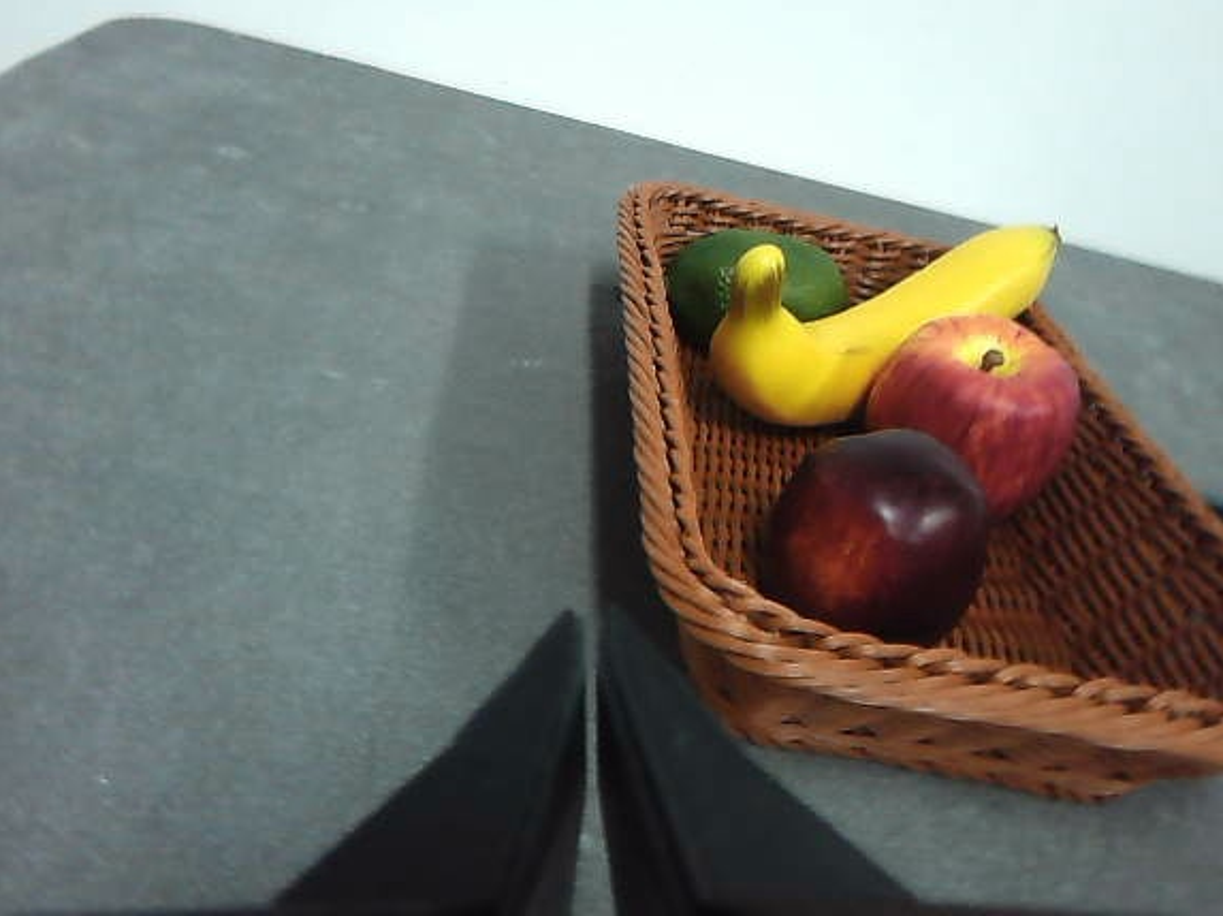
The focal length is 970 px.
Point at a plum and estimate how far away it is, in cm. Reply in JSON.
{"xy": [878, 534], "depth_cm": 26.8}
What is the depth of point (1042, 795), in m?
0.280
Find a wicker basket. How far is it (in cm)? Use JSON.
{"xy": [748, 639], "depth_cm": 21.6}
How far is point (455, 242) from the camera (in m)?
0.482
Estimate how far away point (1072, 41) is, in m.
0.685
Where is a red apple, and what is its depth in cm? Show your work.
Position in the image: (978, 398)
Endpoints: (903, 346), (1061, 460)
Apparent size = √((1061 − 903)² + (460 − 346)²) = 195 px
Physical size ≈ 6.5 cm
Depth = focal length × physical size ÷ apparent size = 970 × 6.5 ÷ 195 = 32.3 cm
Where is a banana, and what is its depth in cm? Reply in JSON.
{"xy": [865, 329], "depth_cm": 38.6}
